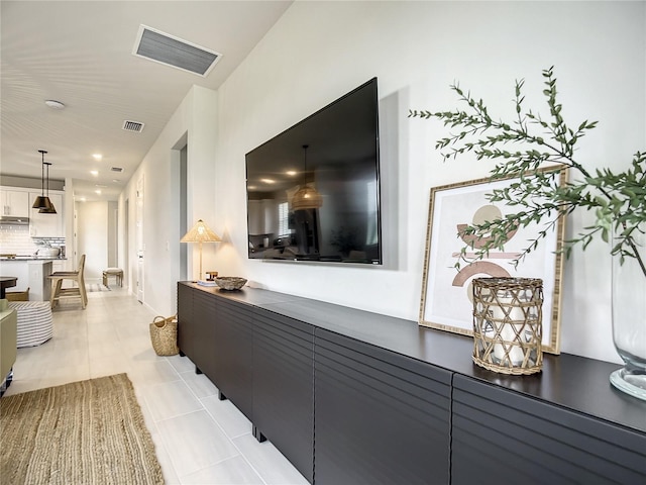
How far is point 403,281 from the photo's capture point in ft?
5.02

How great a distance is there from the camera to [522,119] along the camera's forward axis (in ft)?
3.67

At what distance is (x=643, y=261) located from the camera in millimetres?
787

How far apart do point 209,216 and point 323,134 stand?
7.50ft

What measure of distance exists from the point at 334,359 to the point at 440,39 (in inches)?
53.5

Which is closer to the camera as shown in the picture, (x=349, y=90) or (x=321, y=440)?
(x=321, y=440)

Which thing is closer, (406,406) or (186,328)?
(406,406)

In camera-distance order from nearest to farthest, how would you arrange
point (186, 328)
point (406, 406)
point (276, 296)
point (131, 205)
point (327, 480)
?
point (406, 406)
point (327, 480)
point (276, 296)
point (186, 328)
point (131, 205)

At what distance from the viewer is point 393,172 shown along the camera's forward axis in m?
1.59

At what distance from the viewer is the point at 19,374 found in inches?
111

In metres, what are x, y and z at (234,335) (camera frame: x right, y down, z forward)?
(-0.54, 0.57, 2.05)

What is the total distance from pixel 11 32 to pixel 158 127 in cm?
215

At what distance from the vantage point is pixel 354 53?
6.05 feet

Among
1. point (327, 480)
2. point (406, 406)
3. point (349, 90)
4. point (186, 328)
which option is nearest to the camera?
point (406, 406)

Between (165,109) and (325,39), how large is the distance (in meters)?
2.96

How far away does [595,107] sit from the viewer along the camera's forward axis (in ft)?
3.21

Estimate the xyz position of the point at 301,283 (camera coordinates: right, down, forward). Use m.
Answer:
(-0.15, 0.27, 2.25)

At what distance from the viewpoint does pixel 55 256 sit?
25.6 feet

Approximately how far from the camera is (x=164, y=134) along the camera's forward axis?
4.89 metres

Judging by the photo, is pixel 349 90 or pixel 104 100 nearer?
pixel 349 90

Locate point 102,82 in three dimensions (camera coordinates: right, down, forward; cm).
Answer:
(-230, -167, 350)

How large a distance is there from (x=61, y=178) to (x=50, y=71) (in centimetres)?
574

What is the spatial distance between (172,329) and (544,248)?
128 inches
